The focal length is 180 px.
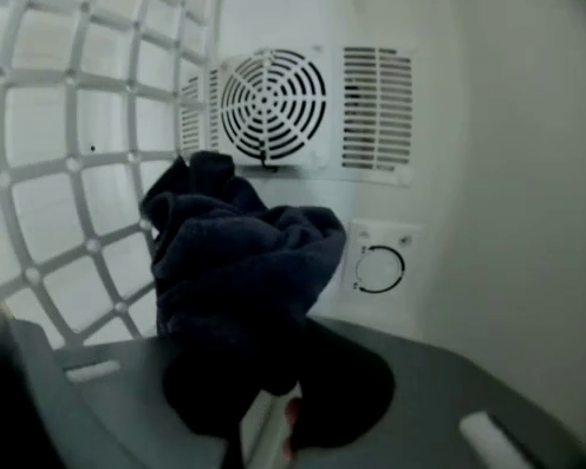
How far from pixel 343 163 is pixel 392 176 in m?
0.034

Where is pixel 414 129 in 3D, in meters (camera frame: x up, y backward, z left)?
(0.066, -0.092, -0.079)

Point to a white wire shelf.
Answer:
[69, 169]

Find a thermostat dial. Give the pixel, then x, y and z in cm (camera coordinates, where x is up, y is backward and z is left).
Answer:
(381,268), at (-2.7, -13.2, -6.9)

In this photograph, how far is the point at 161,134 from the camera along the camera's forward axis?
0.459 feet

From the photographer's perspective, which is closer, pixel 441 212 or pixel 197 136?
pixel 441 212

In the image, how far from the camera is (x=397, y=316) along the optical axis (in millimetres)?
131

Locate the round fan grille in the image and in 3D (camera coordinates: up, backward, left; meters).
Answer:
(273,106), at (0.085, -0.102, 0.012)

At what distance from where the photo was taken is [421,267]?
0.384 ft

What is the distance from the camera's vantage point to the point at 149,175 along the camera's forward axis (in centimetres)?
16.1

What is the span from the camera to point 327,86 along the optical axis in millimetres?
93

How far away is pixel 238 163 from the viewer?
0.420ft

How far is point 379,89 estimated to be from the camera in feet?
0.290

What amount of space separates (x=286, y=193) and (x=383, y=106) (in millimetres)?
89

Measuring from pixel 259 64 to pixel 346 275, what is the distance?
0.558 feet

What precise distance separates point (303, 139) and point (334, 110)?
0.093 ft

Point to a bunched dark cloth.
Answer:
(239, 259)

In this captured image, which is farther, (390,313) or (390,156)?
(390,313)

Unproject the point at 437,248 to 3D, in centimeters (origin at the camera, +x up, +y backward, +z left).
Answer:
(-1.1, -10.8, -10.2)

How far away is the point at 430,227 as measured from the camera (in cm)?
10.8
